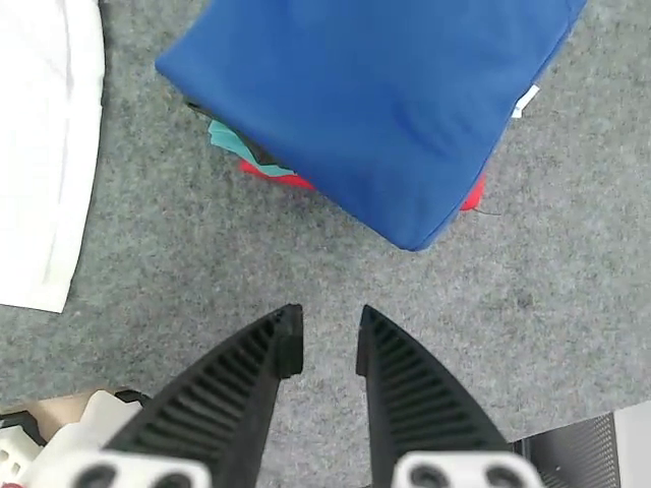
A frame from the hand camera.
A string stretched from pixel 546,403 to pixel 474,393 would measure 6.4 cm.
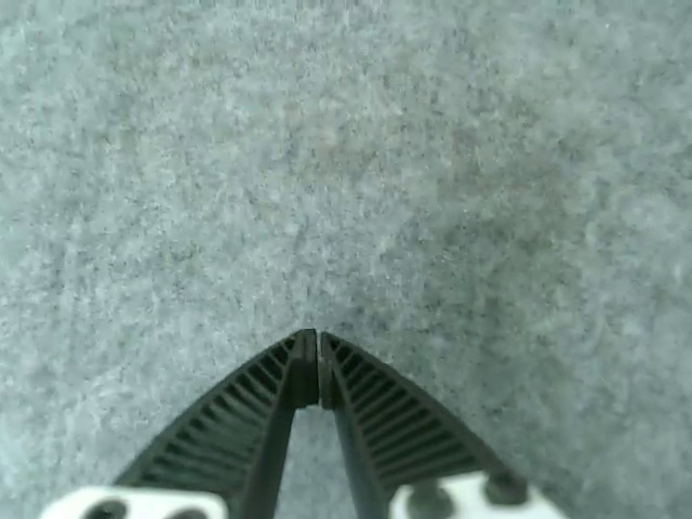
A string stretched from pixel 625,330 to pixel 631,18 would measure 12.5 cm.
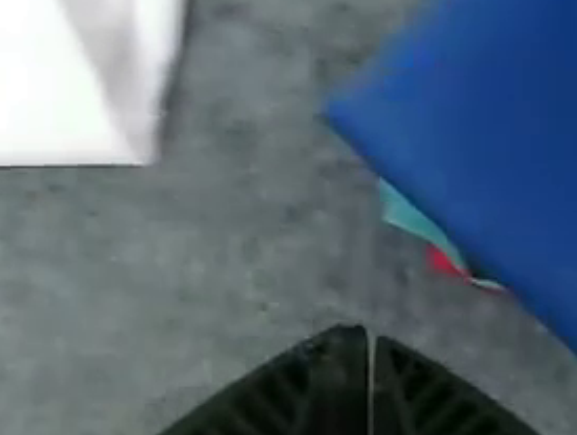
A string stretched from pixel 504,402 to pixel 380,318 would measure 4.6 cm.
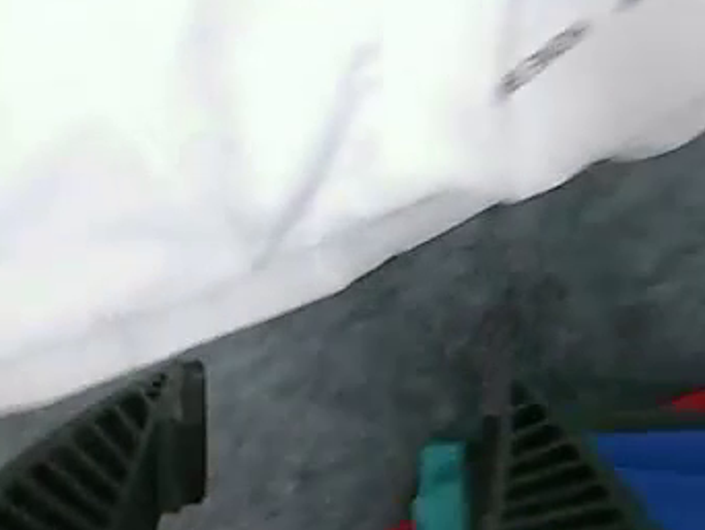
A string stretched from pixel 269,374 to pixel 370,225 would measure 4.4 cm.
